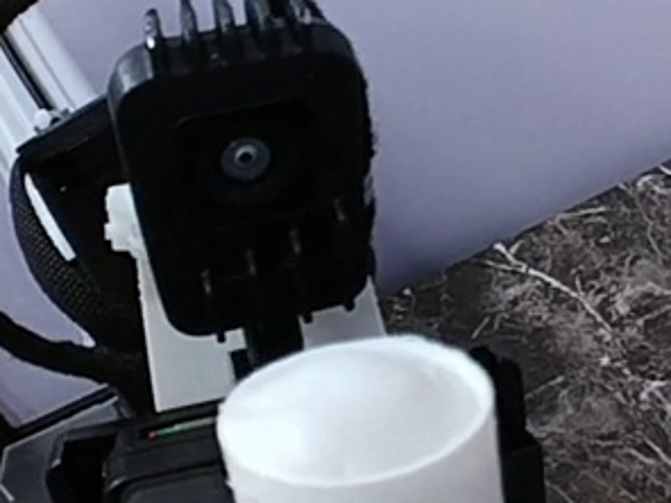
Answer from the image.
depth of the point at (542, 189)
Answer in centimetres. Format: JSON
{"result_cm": 67.7}
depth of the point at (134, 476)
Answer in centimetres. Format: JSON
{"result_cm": 13.4}
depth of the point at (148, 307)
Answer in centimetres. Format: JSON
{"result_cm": 16.0}
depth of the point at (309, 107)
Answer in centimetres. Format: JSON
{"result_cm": 10.9}
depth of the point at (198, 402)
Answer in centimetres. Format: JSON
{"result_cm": 16.1}
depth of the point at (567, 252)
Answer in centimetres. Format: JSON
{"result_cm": 58.3}
